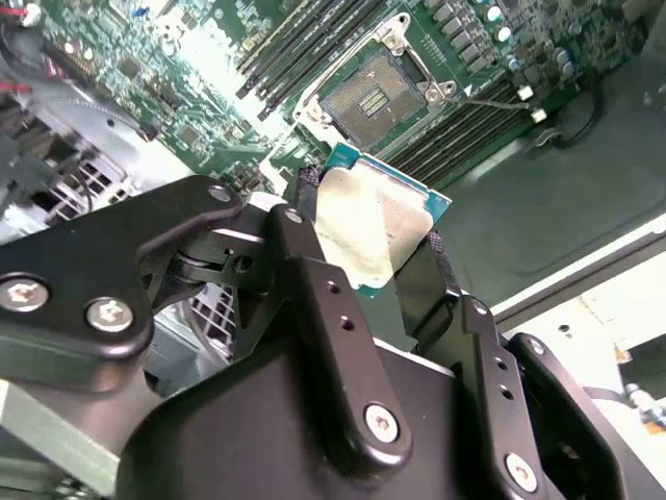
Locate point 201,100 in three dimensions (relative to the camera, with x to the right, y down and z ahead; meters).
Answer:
(-0.095, -0.107, 0.299)

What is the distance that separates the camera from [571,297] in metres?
0.199

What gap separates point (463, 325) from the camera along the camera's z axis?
0.363ft

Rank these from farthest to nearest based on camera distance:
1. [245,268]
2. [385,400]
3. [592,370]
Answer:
1. [592,370]
2. [245,268]
3. [385,400]

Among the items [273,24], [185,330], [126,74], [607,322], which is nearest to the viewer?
[273,24]

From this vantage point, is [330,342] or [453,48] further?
[453,48]

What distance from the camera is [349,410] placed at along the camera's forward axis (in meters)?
0.061

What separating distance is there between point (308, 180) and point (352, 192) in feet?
0.050

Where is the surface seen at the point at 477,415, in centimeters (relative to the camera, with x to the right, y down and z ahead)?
(2.8, 3.2, 7.8)

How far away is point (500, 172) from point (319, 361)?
277 mm

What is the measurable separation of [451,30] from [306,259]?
23.7 centimetres

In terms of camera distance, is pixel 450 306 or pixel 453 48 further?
pixel 453 48

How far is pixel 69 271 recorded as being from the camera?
0.214 ft

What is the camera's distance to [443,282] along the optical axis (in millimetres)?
131

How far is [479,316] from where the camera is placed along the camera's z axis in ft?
0.387

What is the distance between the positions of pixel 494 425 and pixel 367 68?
258 millimetres

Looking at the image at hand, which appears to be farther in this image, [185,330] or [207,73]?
[185,330]

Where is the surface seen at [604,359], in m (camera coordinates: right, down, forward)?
(0.261, 0.108, 0.391)

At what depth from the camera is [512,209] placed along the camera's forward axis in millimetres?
266

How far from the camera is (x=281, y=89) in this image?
290 mm

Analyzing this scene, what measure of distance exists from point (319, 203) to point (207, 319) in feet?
0.774

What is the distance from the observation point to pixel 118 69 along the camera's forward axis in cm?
28.8

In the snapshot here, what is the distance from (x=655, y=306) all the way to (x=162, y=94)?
0.508m
